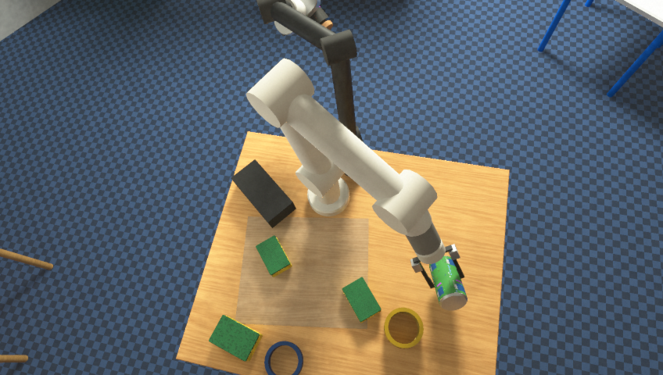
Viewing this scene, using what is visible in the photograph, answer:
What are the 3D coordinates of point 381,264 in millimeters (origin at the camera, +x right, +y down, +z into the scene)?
(137, 209, 1163)

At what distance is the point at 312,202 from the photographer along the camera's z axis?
3.973ft

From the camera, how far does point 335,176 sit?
1.046 metres

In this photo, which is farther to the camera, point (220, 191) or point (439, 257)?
point (220, 191)

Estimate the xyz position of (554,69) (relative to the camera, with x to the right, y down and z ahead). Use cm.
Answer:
(106.8, -56.3, 204.9)

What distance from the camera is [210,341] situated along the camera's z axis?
3.572 feet

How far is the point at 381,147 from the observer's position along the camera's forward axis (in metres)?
1.978

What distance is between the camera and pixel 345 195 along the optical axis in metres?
1.210

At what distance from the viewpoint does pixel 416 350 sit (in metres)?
1.076

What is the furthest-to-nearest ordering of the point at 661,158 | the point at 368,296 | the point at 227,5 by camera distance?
1. the point at 227,5
2. the point at 661,158
3. the point at 368,296

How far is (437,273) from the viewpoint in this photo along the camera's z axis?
41.04 inches

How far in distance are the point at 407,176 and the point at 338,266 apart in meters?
0.416

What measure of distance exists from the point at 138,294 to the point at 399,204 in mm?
1436

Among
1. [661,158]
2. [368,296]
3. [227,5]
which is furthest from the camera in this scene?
[227,5]

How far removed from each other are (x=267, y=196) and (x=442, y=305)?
546mm

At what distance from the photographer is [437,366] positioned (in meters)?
1.058

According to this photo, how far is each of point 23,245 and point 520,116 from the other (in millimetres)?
2354

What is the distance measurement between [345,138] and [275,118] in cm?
13.8

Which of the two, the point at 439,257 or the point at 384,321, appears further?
the point at 384,321

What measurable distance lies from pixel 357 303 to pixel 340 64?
0.602 meters

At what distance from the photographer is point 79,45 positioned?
2378mm

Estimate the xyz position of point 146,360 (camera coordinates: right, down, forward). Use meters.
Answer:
(-0.742, 0.695, 1.718)
